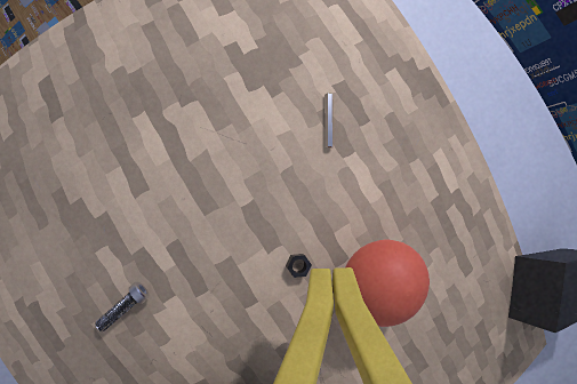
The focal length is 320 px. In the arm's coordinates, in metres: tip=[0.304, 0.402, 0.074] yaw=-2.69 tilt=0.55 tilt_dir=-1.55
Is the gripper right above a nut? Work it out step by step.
Nut: pixel (303, 270)
Where the gripper would land: (308, 260)
Offset right in the image: about -0.003 m
Offset up in the image: about -0.006 m
Image right, in the arm's axes = (cos(yaw), sin(yaw)) = (cos(-2.69), sin(-2.69)) = (-0.900, -0.436)
Image up, in the arm's axes = (-sin(yaw), cos(yaw)) = (0.436, -0.900)
Move = offset right * image right + offset up * image up = -0.003 * (-0.900, -0.436) + (-0.006) * (0.436, -0.900) = (0.000, 0.007) m
Target = tip + move = (0.304, 0.402) + (0.000, 0.007) = (0.304, 0.409) m
Length of the move = sqrt(0.000^2 + 0.007^2) = 0.007 m
Lined up (within 0.02 m)? 0.007 < 0.02, so yes
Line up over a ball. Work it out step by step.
Ball: pixel (391, 280)
Where the gripper would land: (308, 260)
Offset right in the image: about 0.032 m
Offset up in the image: about -0.007 m
Image right, in the arm's axes = (cos(yaw), sin(yaw)) = (cos(-2.69), sin(-2.69)) = (-0.900, -0.436)
Image up, in the arm's axes = (-sin(yaw), cos(yaw)) = (0.436, -0.900)
Move = offset right * image right + offset up * image up = 0.032 * (-0.900, -0.436) + (-0.007) * (0.436, -0.900) = (-0.032, -0.008) m
Target = tip + move = (0.304, 0.402) + (-0.032, -0.008) = (0.272, 0.394) m
Length of the move = sqrt((-0.032)^2 + (-0.008)^2) = 0.033 m
Lined up already (within 0.02 m)? 0.033 >= 0.02, so no
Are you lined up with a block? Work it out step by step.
Block: pixel (557, 287)
Where the gripper would land: (308, 260)
Offset right in the image: about 0.187 m
Offset up in the image: about -0.038 m
Image right, in the arm's axes = (cos(yaw), sin(yaw)) = (cos(-2.69), sin(-2.69)) = (-0.900, -0.436)
Image up, in the arm's axes = (-sin(yaw), cos(yaw)) = (0.436, -0.900)
Move = offset right * image right + offset up * image up = 0.187 * (-0.900, -0.436) + (-0.038) * (0.436, -0.900) = (-0.185, -0.047) m
Target = tip + move = (0.304, 0.402) + (-0.185, -0.047) = (0.119, 0.355) m
Length of the move = sqrt((-0.185)^2 + (-0.047)^2) = 0.191 m
Lined up (within 0.02 m)? 0.191 >= 0.02, so no
